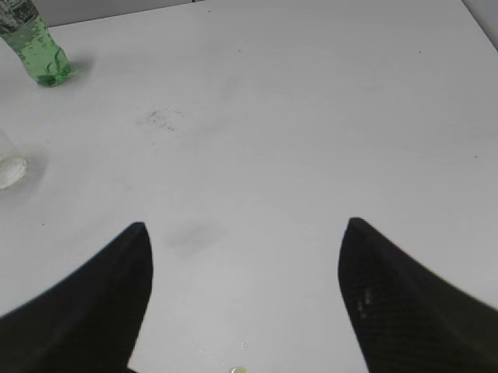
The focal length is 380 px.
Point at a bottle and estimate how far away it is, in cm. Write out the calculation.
Location: (23, 29)
Edge pixels: (15, 51), (48, 30)
Size in the image = sqrt((48 - 15)**2 + (51 - 30)**2) = 39 px
Actual size ~ 5.3 cm
Distance from the camera = focal length * actual size / size in the image = 380 * 5.3 / 39 = 51.6 cm
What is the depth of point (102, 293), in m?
0.079
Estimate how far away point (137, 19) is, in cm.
65.1
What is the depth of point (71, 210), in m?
0.423
